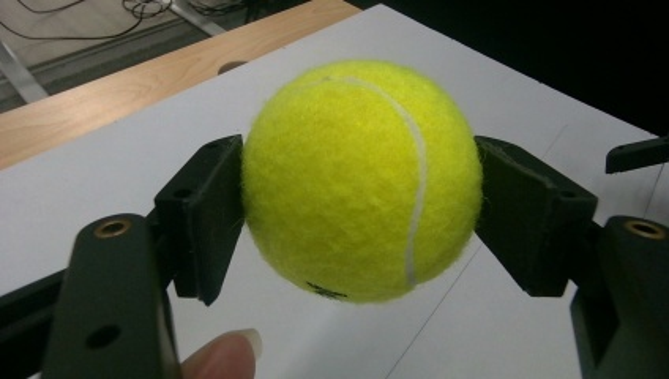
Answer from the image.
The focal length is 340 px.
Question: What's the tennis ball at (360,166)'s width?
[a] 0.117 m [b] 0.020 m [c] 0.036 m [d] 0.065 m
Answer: [d]

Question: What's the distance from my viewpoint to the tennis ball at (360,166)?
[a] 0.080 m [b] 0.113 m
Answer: [a]

